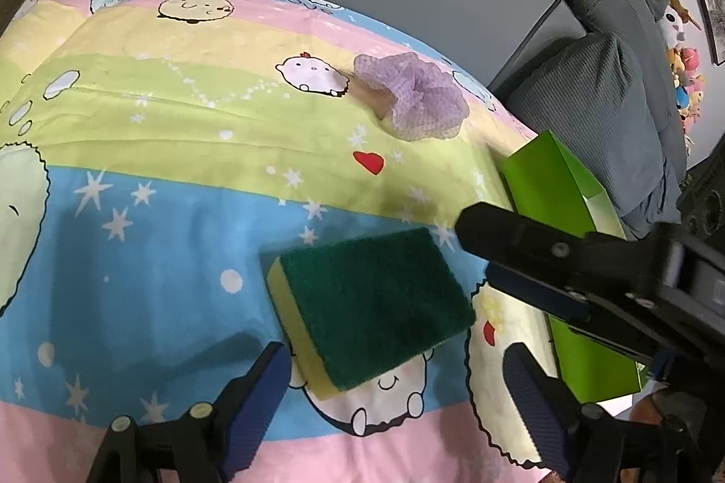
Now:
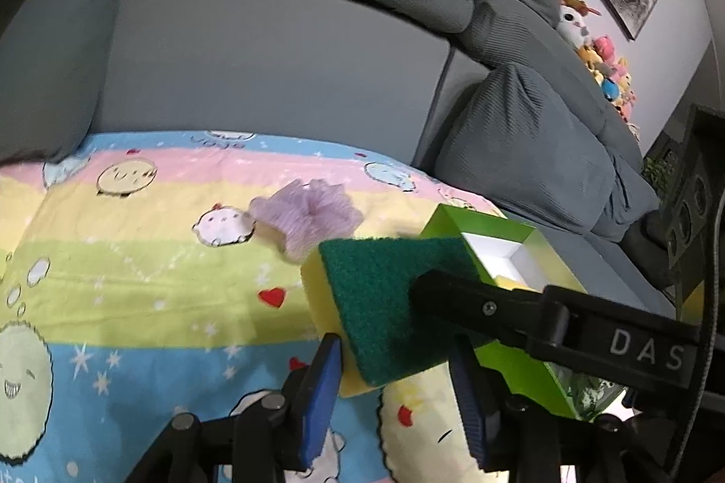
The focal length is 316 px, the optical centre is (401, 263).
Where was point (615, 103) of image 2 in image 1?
[682, 112]
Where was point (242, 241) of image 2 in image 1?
[334, 95]
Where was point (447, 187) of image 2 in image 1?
[519, 122]
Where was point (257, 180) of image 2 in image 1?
[348, 45]
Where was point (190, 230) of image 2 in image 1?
[273, 68]
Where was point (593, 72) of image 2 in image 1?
[674, 76]
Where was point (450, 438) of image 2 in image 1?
hidden
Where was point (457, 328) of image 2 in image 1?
moved
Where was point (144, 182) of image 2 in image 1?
[218, 15]
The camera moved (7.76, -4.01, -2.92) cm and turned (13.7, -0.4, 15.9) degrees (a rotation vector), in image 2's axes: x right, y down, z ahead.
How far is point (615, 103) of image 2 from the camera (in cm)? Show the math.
In image 1: (682, 112)
Lens distortion: too large to triangulate
Depth ≈ 102.4 cm
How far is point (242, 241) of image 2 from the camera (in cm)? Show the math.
In image 1: (334, 95)
Lens distortion: too large to triangulate
Depth ≈ 29.1 cm
